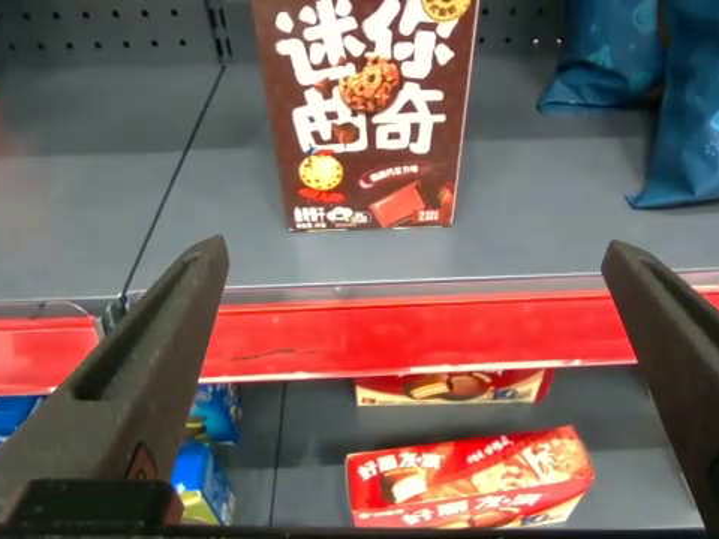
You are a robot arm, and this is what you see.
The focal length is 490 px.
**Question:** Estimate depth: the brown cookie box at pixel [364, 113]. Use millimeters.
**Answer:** Approximately 238 millimeters

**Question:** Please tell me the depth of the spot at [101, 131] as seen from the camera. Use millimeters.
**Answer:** Approximately 371 millimeters

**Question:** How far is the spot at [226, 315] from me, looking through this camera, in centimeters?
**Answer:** Approximately 24.0 centimeters

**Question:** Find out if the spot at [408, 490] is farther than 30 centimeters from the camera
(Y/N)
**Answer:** Y

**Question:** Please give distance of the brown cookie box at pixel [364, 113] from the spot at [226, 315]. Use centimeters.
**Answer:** Approximately 11.9 centimeters

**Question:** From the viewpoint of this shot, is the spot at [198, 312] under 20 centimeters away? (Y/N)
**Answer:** Y

